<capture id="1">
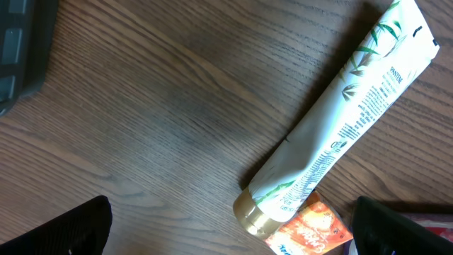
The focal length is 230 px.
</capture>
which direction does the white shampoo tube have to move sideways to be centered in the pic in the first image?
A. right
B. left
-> B
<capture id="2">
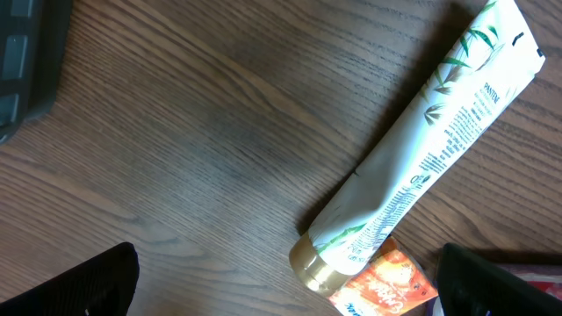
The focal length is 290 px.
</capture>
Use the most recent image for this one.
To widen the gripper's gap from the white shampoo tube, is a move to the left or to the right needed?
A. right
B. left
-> B
